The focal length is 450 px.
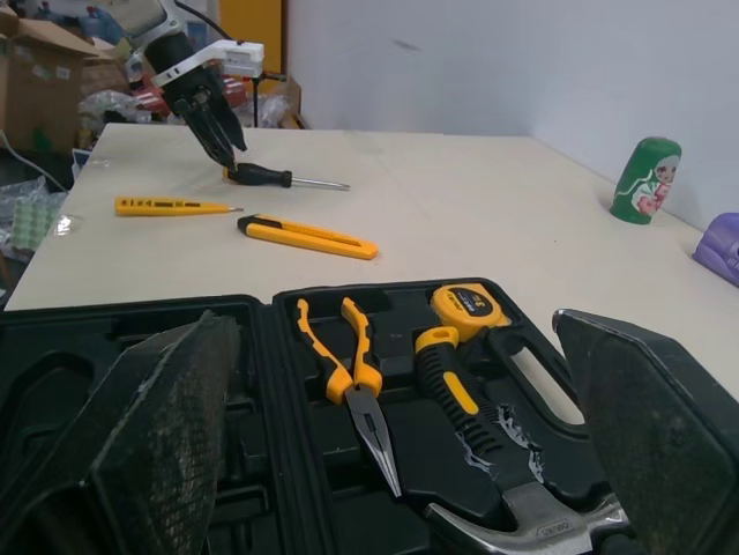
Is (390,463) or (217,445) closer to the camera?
(217,445)

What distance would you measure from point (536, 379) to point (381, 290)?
128 millimetres

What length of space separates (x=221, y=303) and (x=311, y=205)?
240 mm

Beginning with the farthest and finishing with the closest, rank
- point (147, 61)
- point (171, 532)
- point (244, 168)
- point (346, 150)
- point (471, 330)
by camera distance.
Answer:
point (346, 150), point (244, 168), point (147, 61), point (471, 330), point (171, 532)

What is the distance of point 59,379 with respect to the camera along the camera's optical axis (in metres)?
0.270

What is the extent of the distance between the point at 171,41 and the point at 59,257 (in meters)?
0.237

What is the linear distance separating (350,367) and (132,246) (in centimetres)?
26.3

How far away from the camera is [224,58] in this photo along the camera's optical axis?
0.471 meters

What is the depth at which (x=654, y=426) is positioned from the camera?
0.067m

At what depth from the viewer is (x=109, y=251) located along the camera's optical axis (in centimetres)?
41.3

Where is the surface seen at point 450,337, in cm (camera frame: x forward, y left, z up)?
(31.0, -5.7, -4.0)

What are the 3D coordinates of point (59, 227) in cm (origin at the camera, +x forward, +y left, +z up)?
(43.8, 29.8, 5.0)

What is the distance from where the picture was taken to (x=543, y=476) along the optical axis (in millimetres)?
231

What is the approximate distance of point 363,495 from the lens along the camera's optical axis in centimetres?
21.4

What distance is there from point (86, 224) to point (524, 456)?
0.440 metres

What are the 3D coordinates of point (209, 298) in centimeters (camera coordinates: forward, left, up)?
(32.1, 11.2, -1.4)

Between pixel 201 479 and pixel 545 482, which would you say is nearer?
pixel 201 479

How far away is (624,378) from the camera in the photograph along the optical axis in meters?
0.073

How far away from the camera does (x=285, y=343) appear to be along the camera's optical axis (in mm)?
290

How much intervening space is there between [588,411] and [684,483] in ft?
0.084

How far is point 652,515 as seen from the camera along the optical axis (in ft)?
0.221

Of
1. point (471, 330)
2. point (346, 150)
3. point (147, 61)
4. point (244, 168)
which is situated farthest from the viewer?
point (346, 150)

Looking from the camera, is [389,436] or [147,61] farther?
[147,61]
